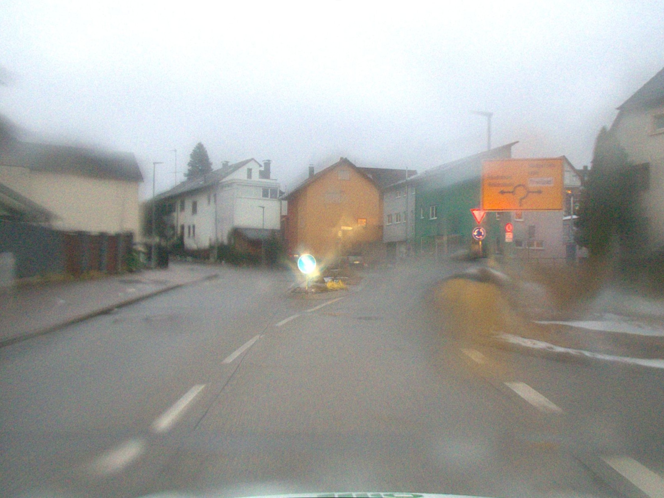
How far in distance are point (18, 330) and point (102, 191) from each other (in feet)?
91.4

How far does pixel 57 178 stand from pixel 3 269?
1962 centimetres

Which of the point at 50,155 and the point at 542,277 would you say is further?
the point at 50,155

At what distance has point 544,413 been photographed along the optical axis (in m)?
6.77

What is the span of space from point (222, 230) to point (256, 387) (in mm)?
55733

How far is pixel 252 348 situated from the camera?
10389 mm

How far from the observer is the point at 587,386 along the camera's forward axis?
307 inches

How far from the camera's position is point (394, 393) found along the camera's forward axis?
24.5 feet

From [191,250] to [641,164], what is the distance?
153 feet

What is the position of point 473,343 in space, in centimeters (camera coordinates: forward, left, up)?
(1169, -247, -158)

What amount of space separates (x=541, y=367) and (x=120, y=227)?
110 ft

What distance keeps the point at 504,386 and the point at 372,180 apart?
70348mm

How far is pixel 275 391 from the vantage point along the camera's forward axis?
7585 mm

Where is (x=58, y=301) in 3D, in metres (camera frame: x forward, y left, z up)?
(18.84, 7.66, -1.40)

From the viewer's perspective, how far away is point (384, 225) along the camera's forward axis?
73.1 meters

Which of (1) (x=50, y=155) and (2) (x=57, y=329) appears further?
(1) (x=50, y=155)

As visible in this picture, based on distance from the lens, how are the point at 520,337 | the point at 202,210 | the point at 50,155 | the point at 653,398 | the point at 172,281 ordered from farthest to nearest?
the point at 202,210, the point at 50,155, the point at 172,281, the point at 520,337, the point at 653,398

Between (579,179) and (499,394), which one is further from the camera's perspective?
(579,179)

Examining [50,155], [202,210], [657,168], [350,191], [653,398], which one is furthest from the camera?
[350,191]

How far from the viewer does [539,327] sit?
11391 mm

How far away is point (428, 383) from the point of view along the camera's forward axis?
7.97 m

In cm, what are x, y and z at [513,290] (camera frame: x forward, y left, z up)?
(1312, -356, -77)

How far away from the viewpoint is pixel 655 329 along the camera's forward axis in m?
10.9
